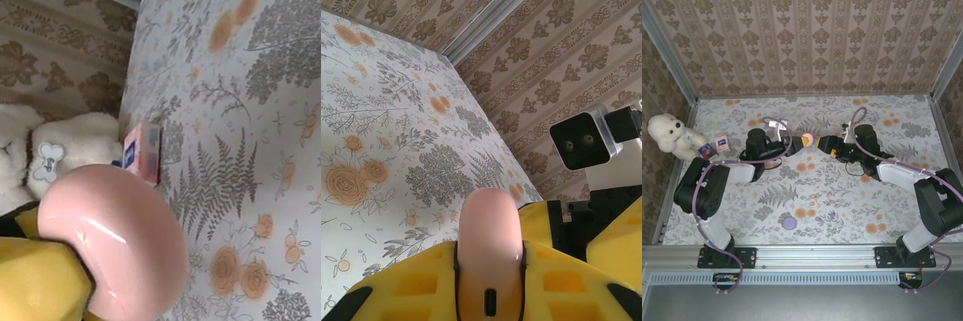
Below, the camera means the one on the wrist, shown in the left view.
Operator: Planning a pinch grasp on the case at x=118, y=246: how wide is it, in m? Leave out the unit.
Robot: 0.028
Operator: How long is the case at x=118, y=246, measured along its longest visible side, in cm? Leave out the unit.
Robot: 4.6
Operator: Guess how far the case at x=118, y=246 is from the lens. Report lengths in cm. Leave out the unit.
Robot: 11.2
